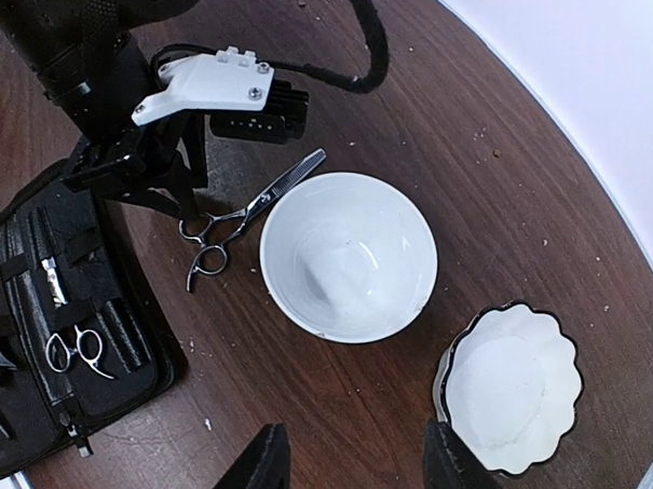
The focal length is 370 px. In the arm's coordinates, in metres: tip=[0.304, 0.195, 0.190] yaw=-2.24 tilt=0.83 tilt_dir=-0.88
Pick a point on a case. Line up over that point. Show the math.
Case: at (65, 313)
Spot straight below the gripper: (303, 407)
Offset right in the picture ~ -0.193 m
Offset up in the picture ~ 0.052 m
Picture right, in the arm's axes = (cos(yaw), sin(yaw)) = (cos(-2.24), sin(-2.24)) = (-0.620, -0.784)
Picture up, in the arm's axes = (-sin(yaw), cos(yaw)) = (0.784, -0.620)
Move = offset right * picture right + offset up * picture up = -0.193 * (-0.620, -0.784) + 0.052 * (0.784, -0.620) = (0.160, 0.119) m
Target = tip + move = (0.304, 0.195) + (0.160, 0.119) = (0.464, 0.314) m
Distance to move = sqrt(0.160**2 + 0.119**2) = 0.199 m
Already lined up (within 0.02 m)? 0.199 >= 0.02, so no
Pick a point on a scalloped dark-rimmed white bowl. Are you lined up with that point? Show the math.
Scalloped dark-rimmed white bowl: at (513, 389)
Spot straight below the gripper: (303, 407)
Offset right in the picture ~ 0.179 m
Offset up in the picture ~ 0.005 m
Picture right, in the arm's axes = (cos(yaw), sin(yaw)) = (cos(-2.24), sin(-2.24)) = (-0.620, -0.784)
Picture up, in the arm's axes = (-sin(yaw), cos(yaw)) = (0.784, -0.620)
Move = offset right * picture right + offset up * picture up = 0.179 * (-0.620, -0.784) + 0.005 * (0.784, -0.620) = (-0.107, -0.143) m
Target = tip + move = (0.304, 0.195) + (-0.107, -0.143) = (0.197, 0.052) m
Distance to move = sqrt((-0.107)**2 + (-0.143)**2) = 0.179 m
Lined up (within 0.02 m)? 0.179 >= 0.02, so no
